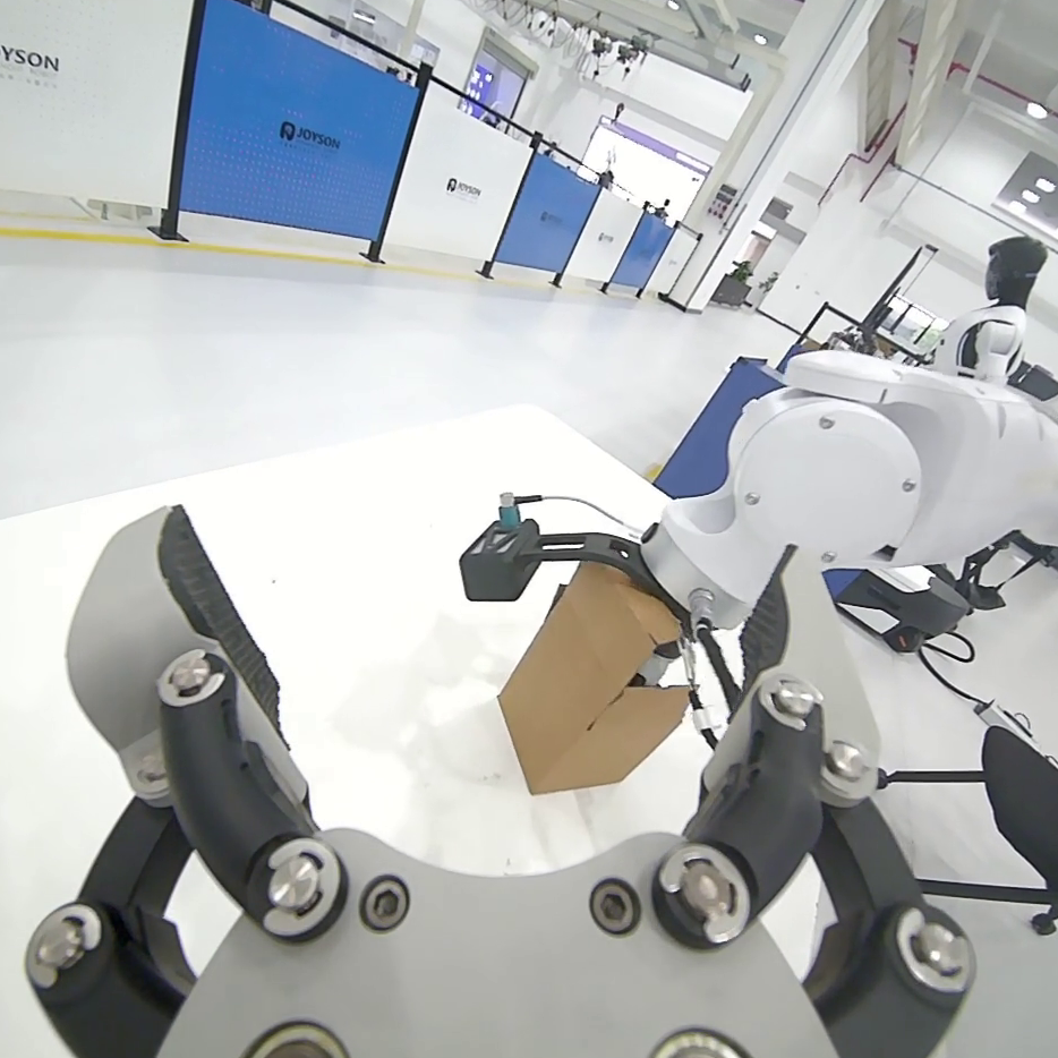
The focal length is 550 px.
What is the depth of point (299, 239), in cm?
332.5
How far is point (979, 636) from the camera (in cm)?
286.4
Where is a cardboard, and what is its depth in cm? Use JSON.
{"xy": [578, 726], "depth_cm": 33.5}
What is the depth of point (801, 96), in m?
4.35
